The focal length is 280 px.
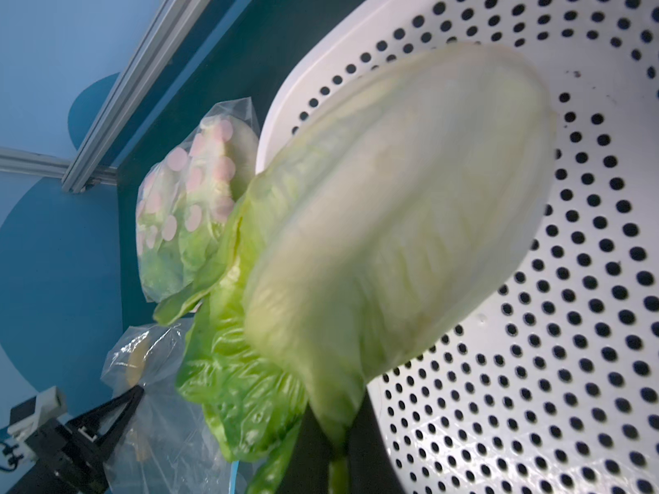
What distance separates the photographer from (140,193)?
0.355 m

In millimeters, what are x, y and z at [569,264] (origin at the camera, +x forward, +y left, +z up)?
(160, -137, -9)

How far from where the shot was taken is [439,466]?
214 millimetres

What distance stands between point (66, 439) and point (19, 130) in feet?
1.869

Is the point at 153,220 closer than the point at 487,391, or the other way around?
the point at 487,391

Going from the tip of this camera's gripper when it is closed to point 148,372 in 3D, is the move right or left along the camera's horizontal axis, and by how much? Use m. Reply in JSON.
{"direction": "left", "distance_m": 0.249}

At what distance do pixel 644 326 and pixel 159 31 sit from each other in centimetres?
50.8

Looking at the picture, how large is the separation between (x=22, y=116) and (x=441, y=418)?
79.8 centimetres

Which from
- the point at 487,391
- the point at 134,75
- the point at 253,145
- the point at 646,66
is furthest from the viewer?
the point at 134,75

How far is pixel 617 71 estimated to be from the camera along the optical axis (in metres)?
0.133

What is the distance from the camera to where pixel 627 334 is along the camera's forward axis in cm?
14.8

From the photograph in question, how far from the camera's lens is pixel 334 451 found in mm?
71

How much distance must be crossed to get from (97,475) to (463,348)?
444mm

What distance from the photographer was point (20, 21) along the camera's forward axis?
345 mm

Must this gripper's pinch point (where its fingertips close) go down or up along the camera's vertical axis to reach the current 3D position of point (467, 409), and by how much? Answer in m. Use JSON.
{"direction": "down", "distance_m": 0.058}

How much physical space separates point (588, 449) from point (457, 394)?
6.8 centimetres

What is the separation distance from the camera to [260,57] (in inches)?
13.30

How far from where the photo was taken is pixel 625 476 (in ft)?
0.496

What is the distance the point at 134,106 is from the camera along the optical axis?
44.5 centimetres

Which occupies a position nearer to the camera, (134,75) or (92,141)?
(134,75)

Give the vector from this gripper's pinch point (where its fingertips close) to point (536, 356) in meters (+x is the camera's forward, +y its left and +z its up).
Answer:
(0.074, -0.125, -0.015)

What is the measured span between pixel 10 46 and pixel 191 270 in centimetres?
43.9

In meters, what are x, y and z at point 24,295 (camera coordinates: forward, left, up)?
(0.576, 0.639, -0.094)

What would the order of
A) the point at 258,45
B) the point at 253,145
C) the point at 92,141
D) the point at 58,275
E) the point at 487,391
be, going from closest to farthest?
the point at 487,391
the point at 253,145
the point at 258,45
the point at 92,141
the point at 58,275

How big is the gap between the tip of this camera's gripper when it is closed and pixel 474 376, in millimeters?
142

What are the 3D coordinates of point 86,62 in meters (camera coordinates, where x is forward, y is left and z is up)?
(0.416, 0.383, 0.271)

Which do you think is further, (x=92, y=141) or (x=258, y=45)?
(x=92, y=141)
